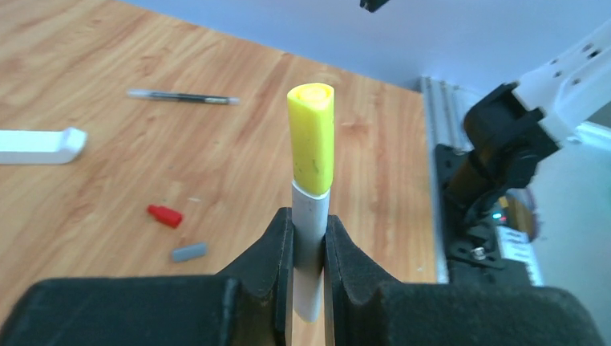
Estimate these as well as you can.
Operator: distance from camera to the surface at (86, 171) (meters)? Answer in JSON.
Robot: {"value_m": 0.360}
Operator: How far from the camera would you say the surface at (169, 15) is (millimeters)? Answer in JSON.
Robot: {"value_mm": 616}
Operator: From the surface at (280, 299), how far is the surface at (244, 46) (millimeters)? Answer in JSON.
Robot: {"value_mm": 586}
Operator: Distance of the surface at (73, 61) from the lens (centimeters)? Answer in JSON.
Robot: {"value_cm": 47.5}
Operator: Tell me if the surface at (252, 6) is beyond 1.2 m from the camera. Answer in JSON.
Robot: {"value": false}
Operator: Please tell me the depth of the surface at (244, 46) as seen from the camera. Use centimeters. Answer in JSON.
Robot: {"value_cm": 59.9}
